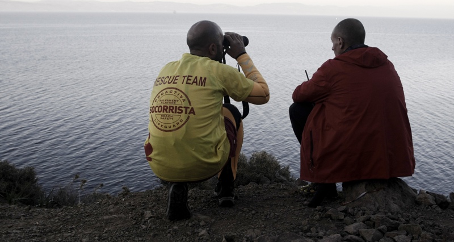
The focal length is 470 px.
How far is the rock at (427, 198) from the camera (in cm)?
491.4
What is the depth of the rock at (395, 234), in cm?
399.4
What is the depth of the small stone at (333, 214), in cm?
453.9
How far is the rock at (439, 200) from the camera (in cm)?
503.5
